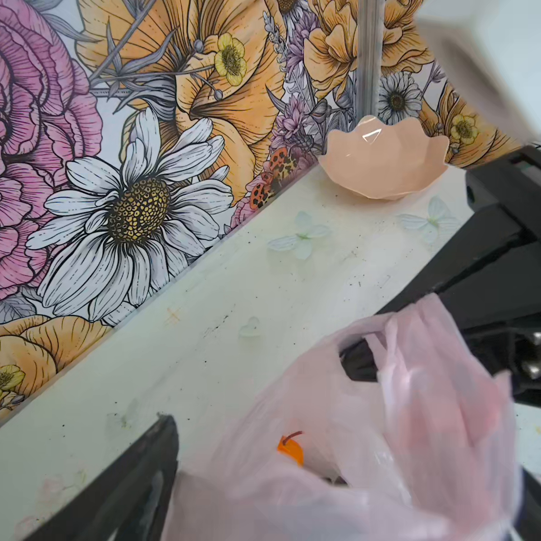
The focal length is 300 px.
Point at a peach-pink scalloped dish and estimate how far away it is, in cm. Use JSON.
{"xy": [381, 160], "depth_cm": 66.5}
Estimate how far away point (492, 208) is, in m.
0.112
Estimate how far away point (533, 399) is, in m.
0.116
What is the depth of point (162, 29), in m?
0.382
